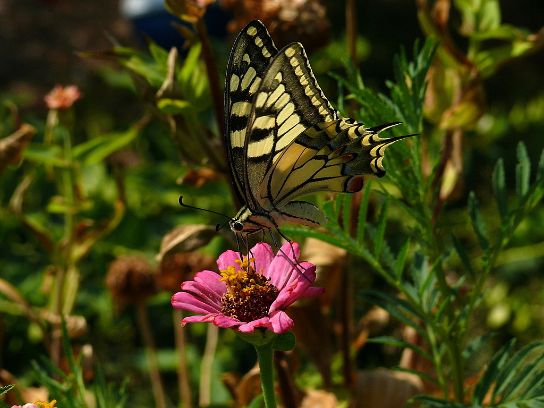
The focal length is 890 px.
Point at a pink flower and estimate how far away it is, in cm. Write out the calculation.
Pixel: (249, 290)
Edge pixels: (174, 307), (314, 274)
Apparent span = √((314 - 174)² + (307 - 274)²) = 144 px
True span ≈ 3.5 cm
Distance = focal length · true span / apparent span = 890 · 3.5 / 144 = 21.6 cm
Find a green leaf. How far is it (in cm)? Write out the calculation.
Pixel: (103, 146)
Edge pixels: (74, 158), (138, 131)
Apparent span = √((138 - 74)² + (158 - 131)²) = 69 px
True span ≈ 2.4 cm
Distance = focal length · true span / apparent span = 890 · 2.4 / 69 = 31.0 cm
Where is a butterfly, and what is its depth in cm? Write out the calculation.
Pixel: (288, 136)
Edge pixels: (248, 25), (320, 224)
Apparent span = √((320 - 248)² + (224 - 25)²) = 212 px
True span ≈ 5.5 cm
Distance = focal length · true span / apparent span = 890 · 5.5 / 212 = 23.1 cm
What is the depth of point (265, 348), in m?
0.21
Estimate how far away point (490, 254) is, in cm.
23.3
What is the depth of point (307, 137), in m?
0.23
